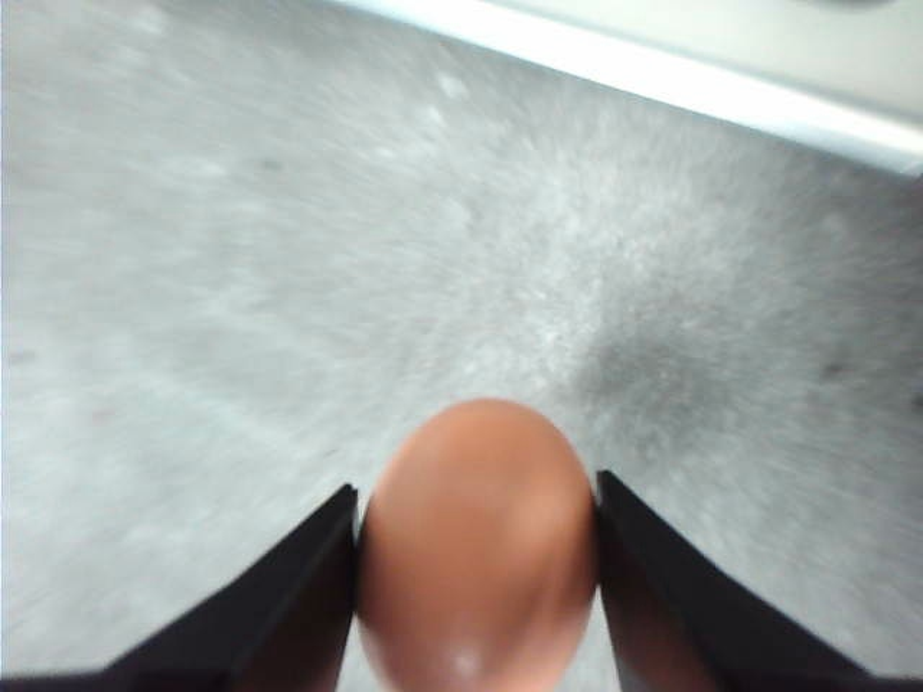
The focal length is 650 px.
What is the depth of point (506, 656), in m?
0.095
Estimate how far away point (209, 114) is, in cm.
24.2
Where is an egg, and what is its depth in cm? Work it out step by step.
Pixel: (479, 554)
Edges: (359, 545), (593, 545)
Span in the image = 593 − 359 = 234 px
Real span ≈ 3.8 cm
Distance = focal length × real span ÷ span in the image = 650 × 3.8 ÷ 234 = 10.6 cm
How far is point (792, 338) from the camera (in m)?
0.189
